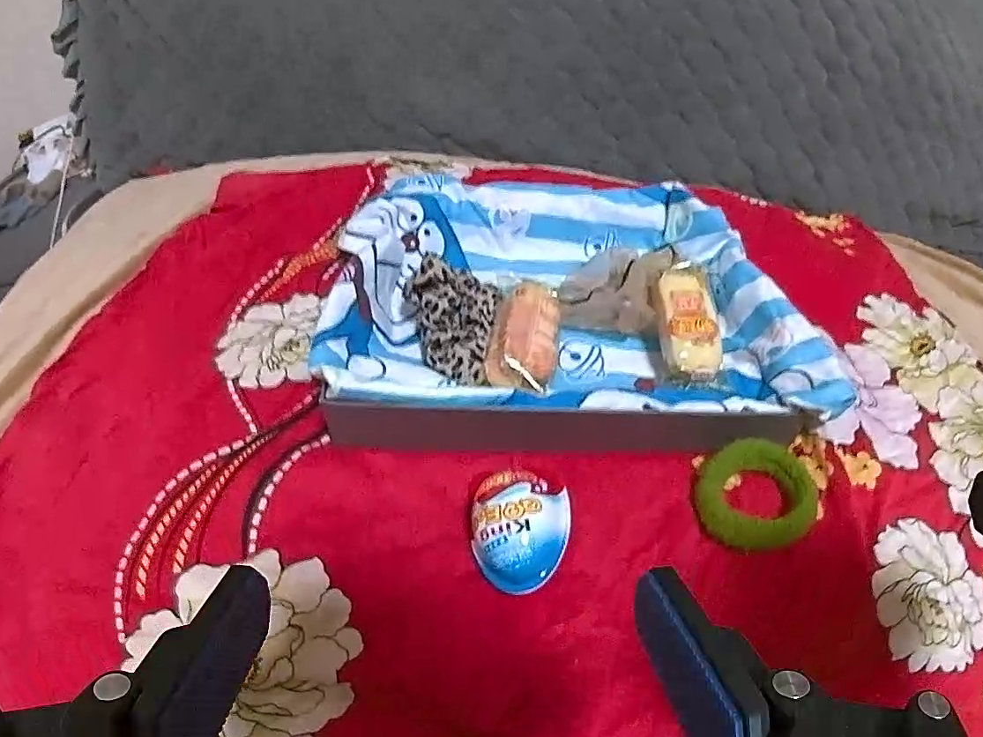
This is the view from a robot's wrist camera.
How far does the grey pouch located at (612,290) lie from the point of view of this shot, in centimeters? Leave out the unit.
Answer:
35.7
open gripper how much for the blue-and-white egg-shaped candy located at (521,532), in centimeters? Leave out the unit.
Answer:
4.8
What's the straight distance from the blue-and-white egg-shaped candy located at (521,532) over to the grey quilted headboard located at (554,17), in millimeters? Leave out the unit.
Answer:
620
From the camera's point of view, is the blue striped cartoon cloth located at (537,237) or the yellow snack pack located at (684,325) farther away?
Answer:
blue striped cartoon cloth
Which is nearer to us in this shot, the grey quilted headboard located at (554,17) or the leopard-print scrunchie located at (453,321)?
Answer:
leopard-print scrunchie
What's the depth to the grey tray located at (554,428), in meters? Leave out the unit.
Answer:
0.310
